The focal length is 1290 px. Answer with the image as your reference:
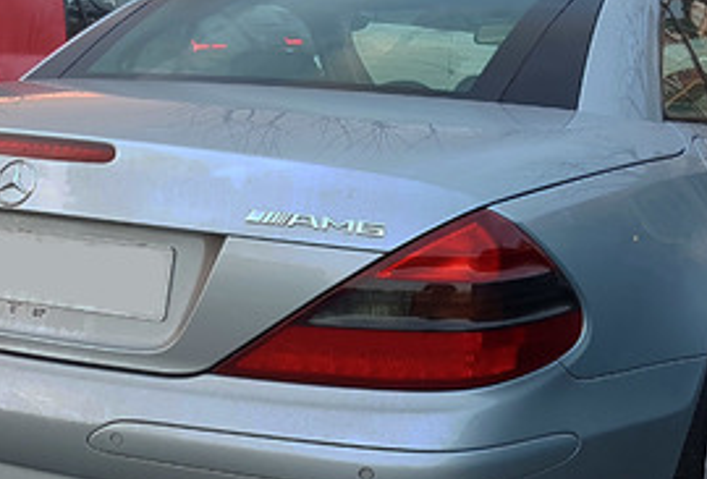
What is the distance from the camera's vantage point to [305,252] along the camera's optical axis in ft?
6.51

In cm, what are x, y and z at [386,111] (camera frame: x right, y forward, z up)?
(6, 250, 25)

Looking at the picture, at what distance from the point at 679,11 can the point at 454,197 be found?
1.57 m

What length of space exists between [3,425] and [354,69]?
3.98ft

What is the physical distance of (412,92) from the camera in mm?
2748

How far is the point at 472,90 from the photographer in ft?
8.97

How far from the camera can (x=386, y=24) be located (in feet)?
10.1

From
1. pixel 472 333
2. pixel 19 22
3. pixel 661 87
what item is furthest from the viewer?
pixel 19 22

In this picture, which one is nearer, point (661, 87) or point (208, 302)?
point (208, 302)

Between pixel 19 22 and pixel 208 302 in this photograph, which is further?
pixel 19 22

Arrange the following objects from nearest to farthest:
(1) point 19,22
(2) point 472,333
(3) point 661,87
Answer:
1. (2) point 472,333
2. (3) point 661,87
3. (1) point 19,22

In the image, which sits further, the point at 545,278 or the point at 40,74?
the point at 40,74

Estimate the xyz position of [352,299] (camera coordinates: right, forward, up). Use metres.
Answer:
(0.00, 1.98, -0.09)

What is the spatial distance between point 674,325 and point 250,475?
2.80 feet

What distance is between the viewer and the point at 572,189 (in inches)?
86.2

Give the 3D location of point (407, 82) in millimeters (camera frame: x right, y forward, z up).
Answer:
(117, 2833, 343)

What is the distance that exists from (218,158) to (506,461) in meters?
0.67

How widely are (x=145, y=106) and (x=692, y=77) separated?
4.63 feet

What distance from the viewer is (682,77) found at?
3.07m

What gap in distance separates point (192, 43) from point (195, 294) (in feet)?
4.24

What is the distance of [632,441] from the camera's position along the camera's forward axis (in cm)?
223

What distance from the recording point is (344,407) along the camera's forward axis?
1.99 metres

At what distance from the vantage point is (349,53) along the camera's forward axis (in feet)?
9.89
